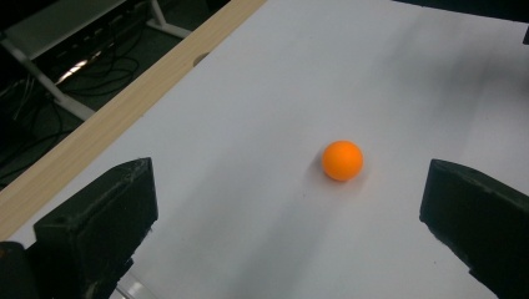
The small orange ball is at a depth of 25.3cm.
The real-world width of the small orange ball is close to 3.7cm.
